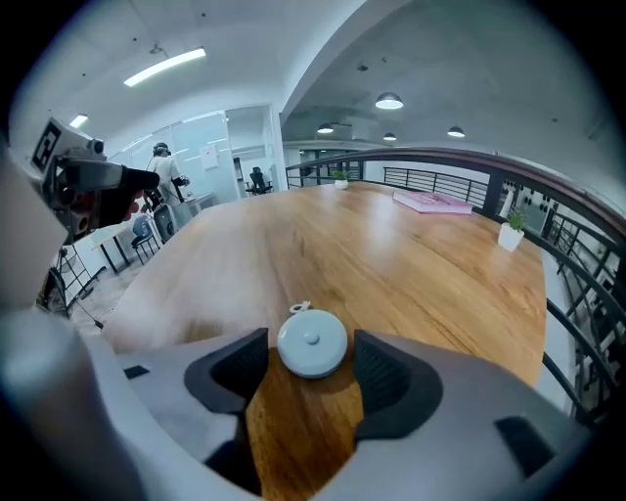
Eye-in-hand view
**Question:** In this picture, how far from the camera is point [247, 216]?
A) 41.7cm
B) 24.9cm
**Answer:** A

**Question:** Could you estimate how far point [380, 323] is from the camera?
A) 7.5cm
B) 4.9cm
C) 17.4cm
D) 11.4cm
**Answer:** D

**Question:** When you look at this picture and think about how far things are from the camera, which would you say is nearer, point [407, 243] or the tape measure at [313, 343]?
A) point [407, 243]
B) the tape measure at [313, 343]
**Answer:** B

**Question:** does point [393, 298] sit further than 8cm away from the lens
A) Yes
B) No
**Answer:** A

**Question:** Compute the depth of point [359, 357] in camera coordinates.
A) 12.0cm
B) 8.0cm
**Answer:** B

